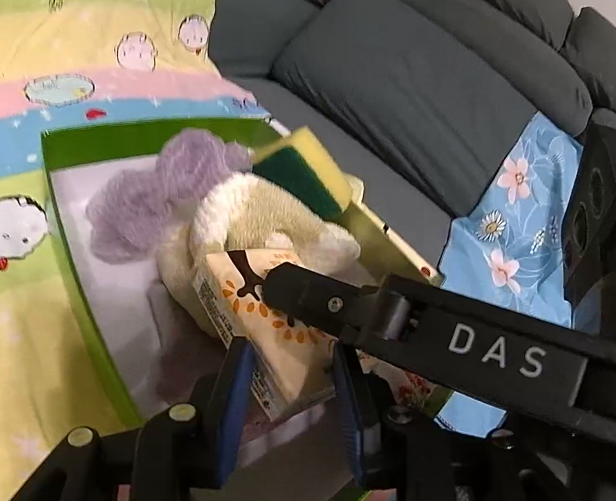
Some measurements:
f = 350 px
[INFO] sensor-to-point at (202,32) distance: 532 millimetres
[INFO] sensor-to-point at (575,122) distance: 617 millimetres
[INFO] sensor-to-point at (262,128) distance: 296 millimetres
